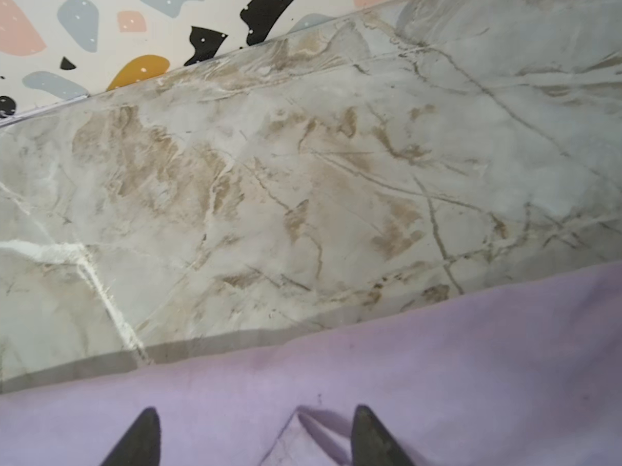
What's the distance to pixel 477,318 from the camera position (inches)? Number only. 6.4
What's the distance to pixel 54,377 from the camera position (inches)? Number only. 7.0
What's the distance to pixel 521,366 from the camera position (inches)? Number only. 6.2
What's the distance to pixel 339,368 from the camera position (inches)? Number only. 6.4
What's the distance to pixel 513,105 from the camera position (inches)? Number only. 7.5
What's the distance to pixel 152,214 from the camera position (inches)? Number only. 7.8
